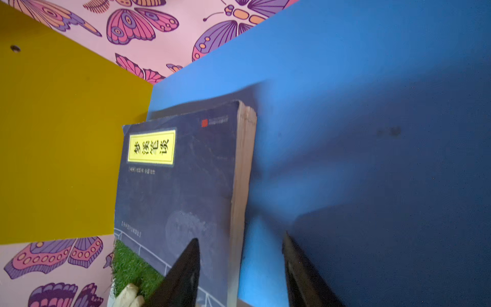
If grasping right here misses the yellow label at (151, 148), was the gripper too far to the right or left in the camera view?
Right
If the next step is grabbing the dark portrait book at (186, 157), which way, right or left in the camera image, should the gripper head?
Left
